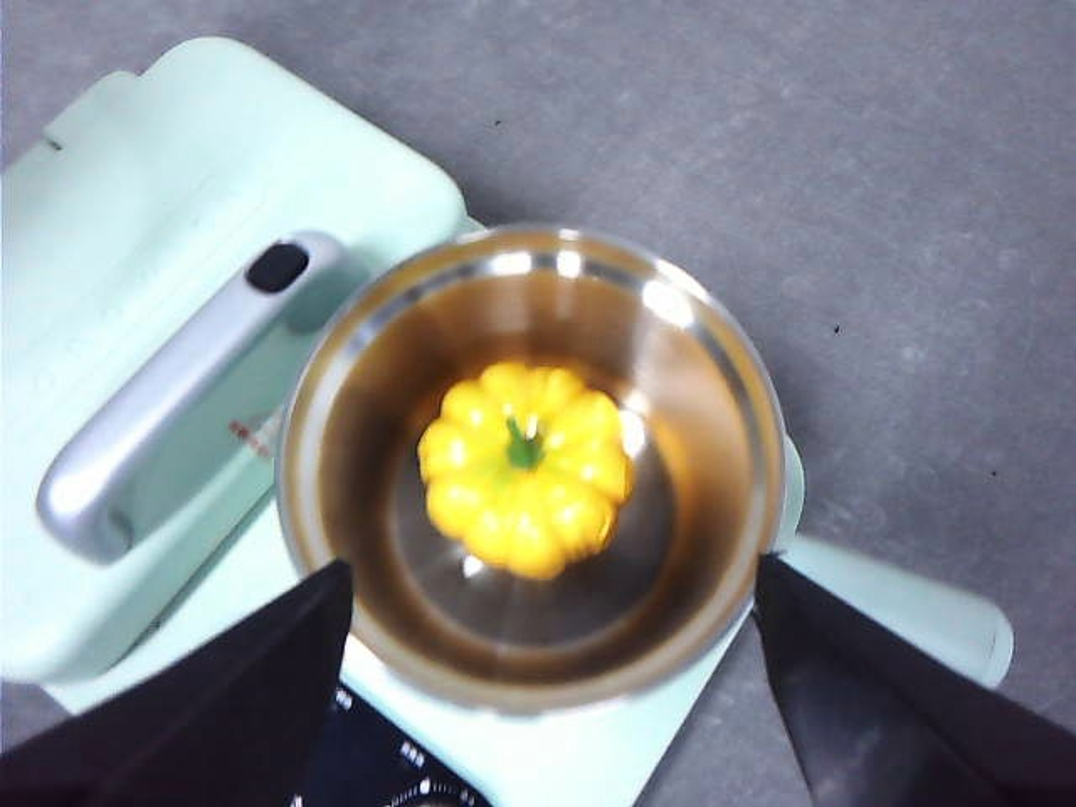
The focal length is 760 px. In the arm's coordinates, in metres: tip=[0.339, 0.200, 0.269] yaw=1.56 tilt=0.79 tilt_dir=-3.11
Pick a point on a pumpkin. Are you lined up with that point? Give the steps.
Pumpkin: pixel (525, 466)
Where the gripper would land, going straight down: (563, 656)
Gap right in the image ≈ -0.014 m
Gap up in the image ≈ 0.064 m
Image right, in the arm's axes = (cos(yaw), sin(yaw)) = (cos(1.56), sin(1.56)) = (0.011, 1.000)
Image up, in the arm's axes = (-sin(yaw), cos(yaw)) = (-1.000, 0.011)
Move = gap right × image right + gap up × image up = -0.014 × (0.011, 1.000) + 0.064 × (-1.000, 0.011) = (-0.064, -0.013) m
New position = tip + move = (0.339, 0.200) + (-0.064, -0.013) = (0.275, 0.187) m
Distance to move = √((-0.064)² + (-0.013)²) = 0.065 m
Lined up (within 0.02 m)? 0.065 ≥ 0.02, so no
